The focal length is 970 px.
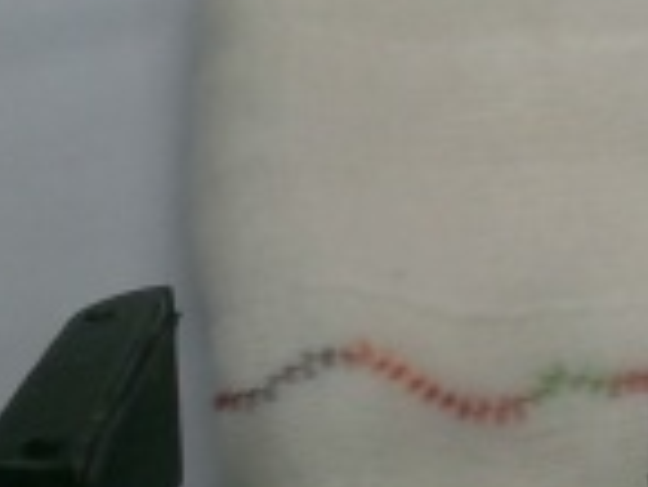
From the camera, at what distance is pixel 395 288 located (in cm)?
13.9

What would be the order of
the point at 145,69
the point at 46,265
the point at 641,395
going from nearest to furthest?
1. the point at 641,395
2. the point at 46,265
3. the point at 145,69

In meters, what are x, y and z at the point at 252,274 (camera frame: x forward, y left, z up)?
(0.141, 0.010, -0.005)

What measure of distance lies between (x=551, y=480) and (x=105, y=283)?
75 mm

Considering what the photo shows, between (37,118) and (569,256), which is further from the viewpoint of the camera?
(37,118)

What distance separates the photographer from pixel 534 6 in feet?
0.565

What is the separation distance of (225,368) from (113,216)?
40mm

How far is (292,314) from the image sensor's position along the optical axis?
13.7cm

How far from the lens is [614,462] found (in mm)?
127

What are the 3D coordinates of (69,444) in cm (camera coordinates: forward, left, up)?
(6.9, 1.8, -1.5)

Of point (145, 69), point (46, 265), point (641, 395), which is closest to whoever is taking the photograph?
point (641, 395)

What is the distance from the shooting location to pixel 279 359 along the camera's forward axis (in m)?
0.133

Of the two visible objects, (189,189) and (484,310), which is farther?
(189,189)

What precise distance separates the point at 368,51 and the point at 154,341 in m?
0.093

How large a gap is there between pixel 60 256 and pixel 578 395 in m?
0.083

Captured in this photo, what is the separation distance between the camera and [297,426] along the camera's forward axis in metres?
0.128

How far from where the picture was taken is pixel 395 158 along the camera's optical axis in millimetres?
153

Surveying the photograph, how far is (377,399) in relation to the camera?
13.0cm

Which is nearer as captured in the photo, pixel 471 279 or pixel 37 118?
pixel 471 279

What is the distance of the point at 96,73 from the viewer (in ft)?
0.582

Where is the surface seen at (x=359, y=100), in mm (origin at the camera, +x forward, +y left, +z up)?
(161, -6, 23)

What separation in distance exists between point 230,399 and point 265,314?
1.3 centimetres
